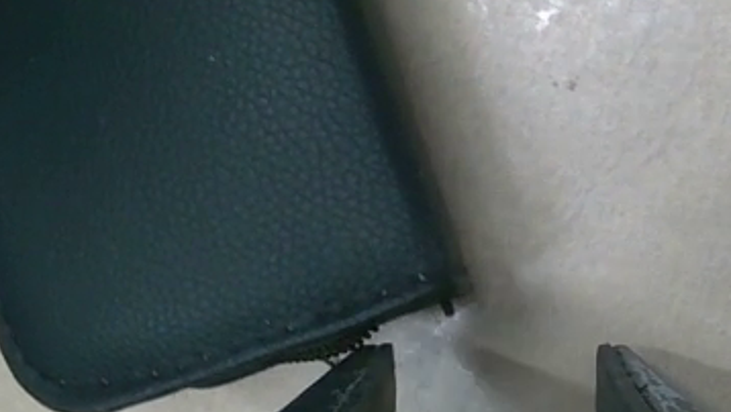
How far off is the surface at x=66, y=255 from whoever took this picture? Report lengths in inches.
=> The depth is 6.9 in.
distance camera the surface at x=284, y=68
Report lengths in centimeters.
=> Around 15.3 cm.
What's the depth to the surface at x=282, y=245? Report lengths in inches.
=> The depth is 6.0 in.
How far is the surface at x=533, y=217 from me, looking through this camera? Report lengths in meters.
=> Maybe 0.154 m.
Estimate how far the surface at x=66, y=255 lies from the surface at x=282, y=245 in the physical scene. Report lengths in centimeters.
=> It comes to 4.7 cm.
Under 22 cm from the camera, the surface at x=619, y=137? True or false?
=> True.
